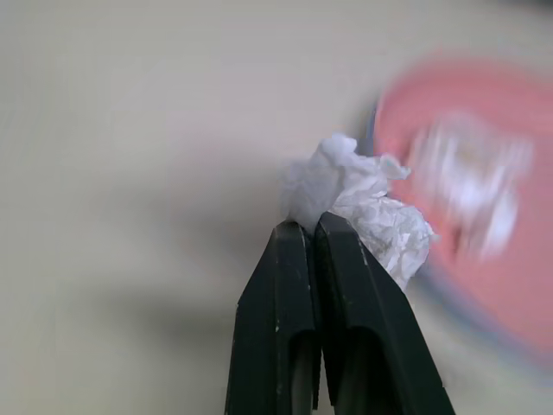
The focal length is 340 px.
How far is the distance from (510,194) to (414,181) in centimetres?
6.4

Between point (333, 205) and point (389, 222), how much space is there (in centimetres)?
1.6

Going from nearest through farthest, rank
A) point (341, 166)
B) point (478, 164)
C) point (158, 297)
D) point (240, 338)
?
1. point (240, 338)
2. point (341, 166)
3. point (158, 297)
4. point (478, 164)

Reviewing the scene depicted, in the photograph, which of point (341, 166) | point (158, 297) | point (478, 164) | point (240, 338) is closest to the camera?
point (240, 338)

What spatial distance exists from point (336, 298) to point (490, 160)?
20.4 centimetres

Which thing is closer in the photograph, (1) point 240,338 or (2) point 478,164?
(1) point 240,338

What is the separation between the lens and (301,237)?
78 mm

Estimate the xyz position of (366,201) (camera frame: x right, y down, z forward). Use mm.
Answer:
(28, -2, 101)

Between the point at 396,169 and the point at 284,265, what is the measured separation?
0.220ft

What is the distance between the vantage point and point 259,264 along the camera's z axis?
0.072 meters

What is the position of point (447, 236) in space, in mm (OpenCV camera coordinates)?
(92, 16, 181)

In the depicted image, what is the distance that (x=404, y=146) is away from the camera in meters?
0.205

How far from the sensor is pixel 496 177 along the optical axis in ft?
0.691

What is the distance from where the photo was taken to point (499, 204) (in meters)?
0.201

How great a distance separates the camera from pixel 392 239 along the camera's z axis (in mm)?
97

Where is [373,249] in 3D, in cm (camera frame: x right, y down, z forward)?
(2.9, 1.2, 10.0)

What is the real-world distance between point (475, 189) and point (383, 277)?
16.9 centimetres

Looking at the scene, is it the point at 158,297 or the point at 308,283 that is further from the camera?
the point at 158,297

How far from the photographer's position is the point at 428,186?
19.7 centimetres

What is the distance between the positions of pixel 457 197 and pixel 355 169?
13.1 cm

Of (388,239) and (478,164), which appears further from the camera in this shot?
(478,164)

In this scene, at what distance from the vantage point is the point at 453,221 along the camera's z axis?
0.188 metres

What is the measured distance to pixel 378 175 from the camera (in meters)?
0.102
